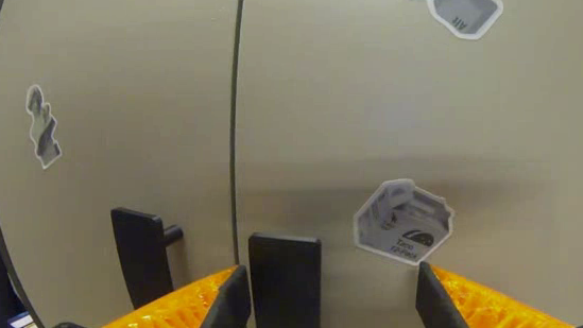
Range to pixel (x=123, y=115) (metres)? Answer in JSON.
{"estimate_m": 0.186}
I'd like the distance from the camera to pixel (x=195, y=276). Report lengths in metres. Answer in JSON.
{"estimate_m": 0.190}
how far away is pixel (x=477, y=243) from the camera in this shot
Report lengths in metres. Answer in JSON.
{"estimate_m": 0.152}
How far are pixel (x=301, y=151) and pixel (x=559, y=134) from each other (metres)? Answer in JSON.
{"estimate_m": 0.135}
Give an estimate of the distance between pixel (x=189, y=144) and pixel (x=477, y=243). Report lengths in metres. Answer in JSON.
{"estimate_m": 0.162}
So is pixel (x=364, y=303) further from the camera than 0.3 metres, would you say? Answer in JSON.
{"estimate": false}
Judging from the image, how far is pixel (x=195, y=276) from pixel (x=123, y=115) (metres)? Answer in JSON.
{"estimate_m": 0.116}
